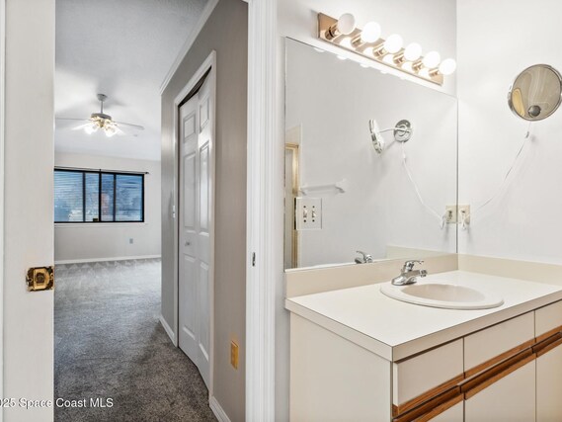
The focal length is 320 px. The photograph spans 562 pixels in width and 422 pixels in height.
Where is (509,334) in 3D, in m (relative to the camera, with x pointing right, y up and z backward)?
(0.81, -0.44, -1.09)

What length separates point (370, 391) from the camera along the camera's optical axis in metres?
0.87

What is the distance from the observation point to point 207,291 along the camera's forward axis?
2.10 meters

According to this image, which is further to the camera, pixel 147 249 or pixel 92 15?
pixel 147 249

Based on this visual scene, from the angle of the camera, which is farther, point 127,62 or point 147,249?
point 147,249

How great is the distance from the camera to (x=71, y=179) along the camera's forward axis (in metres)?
6.58

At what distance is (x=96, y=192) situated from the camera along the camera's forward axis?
22.5ft

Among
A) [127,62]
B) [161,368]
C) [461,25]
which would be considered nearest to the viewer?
[461,25]

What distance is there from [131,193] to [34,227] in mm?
6942

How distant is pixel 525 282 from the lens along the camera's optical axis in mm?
1497

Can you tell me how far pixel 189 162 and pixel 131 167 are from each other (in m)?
5.24

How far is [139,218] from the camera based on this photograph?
742 centimetres

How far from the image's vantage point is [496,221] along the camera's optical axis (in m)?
1.68

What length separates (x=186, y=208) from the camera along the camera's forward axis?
2.64 m

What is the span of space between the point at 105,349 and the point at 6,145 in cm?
222

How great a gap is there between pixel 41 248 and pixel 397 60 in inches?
67.4

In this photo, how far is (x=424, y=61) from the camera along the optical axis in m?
1.68

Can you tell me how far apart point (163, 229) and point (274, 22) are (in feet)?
8.18

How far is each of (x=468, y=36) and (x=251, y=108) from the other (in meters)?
1.45

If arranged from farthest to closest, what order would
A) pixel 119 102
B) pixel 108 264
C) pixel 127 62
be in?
pixel 108 264
pixel 119 102
pixel 127 62

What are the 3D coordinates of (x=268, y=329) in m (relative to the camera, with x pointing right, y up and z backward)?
(-0.05, -0.46, -1.23)

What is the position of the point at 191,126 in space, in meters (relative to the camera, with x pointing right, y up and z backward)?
(-0.71, 0.68, -2.57)

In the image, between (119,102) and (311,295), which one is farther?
(119,102)
